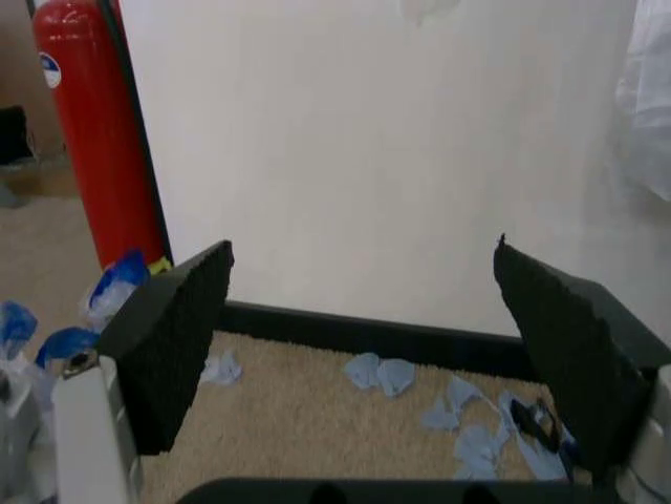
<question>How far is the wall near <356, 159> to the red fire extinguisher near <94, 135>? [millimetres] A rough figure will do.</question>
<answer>414 mm</answer>
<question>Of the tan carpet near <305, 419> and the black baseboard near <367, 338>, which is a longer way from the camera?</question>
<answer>the black baseboard</answer>
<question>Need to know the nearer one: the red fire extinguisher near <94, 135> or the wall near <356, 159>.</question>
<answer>the wall</answer>
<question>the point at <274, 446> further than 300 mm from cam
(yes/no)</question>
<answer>yes</answer>
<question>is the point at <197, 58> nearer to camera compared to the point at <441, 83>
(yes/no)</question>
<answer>no</answer>
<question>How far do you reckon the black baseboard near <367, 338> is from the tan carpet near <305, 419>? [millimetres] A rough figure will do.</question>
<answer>133 mm</answer>
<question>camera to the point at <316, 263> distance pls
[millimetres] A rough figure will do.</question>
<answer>523 mm</answer>
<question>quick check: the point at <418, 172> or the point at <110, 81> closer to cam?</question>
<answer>the point at <418, 172></answer>
